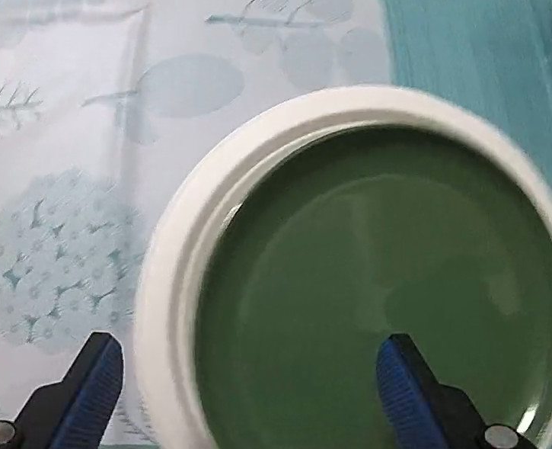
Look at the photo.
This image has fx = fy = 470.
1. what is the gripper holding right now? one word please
nothing
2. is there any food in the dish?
no, it's empty
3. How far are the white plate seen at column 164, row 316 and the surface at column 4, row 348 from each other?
roughly 8.4 cm
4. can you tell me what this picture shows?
a gripper's two fingers are over a round green dish with a white rim, sitting on a pale floral-patterned cloth with a teal area beside it.
